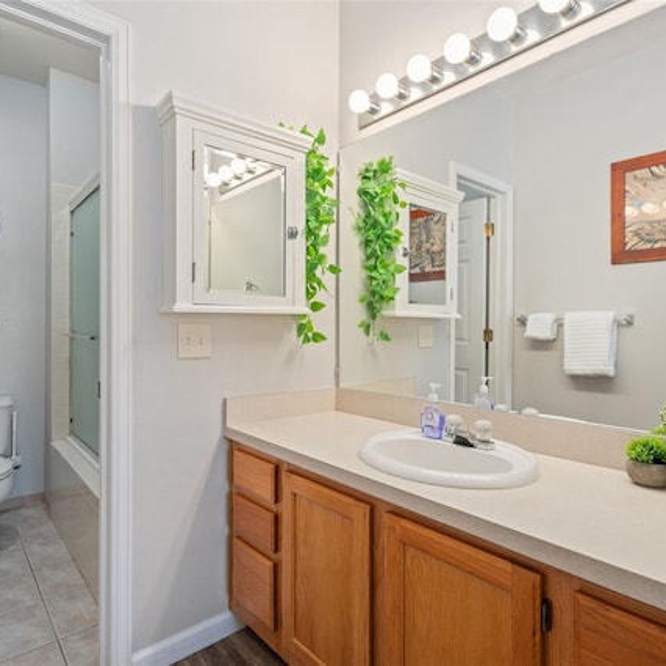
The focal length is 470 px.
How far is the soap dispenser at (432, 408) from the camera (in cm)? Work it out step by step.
Opposite edges: (432, 382), (432, 439)
True size ≈ 17.8 cm
Size in the image = 439 - 382 = 57 px
Distance = focal length · true size / size in the image = 470 · 17.8 / 57 = 146.8 cm
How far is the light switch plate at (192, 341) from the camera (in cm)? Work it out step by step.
Opposite edges: (193, 323), (193, 359)
True size ≈ 12.7 cm
Size in the image = 359 - 323 = 36 px
Distance = focal length · true size / size in the image = 470 · 12.7 / 36 = 165.8 cm
